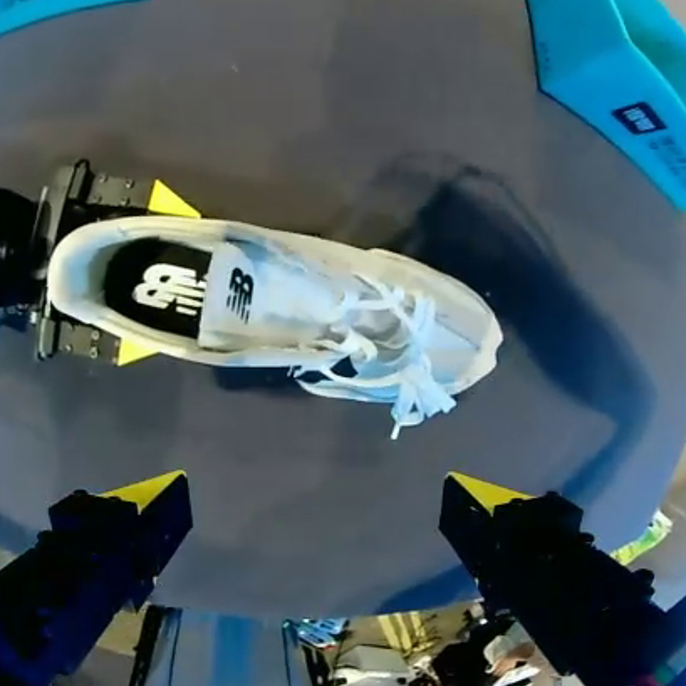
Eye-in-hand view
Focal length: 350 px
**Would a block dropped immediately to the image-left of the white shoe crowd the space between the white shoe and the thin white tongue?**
no

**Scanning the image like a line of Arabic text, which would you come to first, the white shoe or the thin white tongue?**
the thin white tongue

